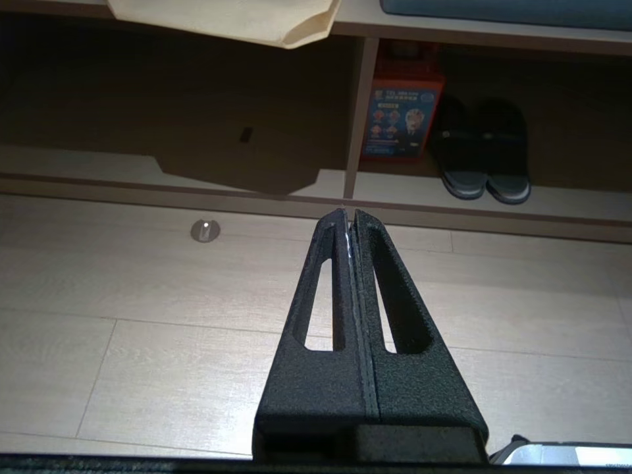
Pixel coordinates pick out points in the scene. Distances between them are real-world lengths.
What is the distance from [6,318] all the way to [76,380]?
0.187 m

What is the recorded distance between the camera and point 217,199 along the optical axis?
85.1 centimetres

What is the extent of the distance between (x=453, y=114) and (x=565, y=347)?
19.97 inches

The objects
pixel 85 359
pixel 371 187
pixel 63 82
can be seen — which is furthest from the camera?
pixel 63 82

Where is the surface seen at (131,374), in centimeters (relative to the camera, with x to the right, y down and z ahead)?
(-30.5, 22.8, 70.2)

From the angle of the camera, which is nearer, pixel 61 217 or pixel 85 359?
pixel 85 359

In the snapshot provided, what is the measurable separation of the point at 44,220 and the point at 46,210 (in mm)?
26

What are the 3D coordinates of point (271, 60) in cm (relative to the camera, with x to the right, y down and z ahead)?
(-10.7, -42.7, 103.6)

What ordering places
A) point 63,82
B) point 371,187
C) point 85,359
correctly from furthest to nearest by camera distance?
point 63,82 → point 371,187 → point 85,359

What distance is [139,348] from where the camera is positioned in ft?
2.383

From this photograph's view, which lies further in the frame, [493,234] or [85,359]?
[493,234]

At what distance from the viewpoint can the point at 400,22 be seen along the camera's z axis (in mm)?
549

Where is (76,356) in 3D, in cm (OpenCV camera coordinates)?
(-40.6, 20.3, 71.6)

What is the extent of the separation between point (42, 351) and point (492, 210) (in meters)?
0.848

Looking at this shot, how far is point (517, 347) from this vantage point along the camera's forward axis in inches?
29.82

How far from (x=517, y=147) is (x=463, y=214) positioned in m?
0.188

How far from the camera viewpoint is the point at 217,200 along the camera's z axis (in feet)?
2.807

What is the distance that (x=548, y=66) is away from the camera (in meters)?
1.052

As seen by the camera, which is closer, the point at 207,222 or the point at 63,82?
the point at 207,222

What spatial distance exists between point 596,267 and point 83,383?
0.970m

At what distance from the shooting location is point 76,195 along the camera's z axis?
0.874m

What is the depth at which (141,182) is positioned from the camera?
836 mm

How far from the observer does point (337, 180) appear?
856 mm
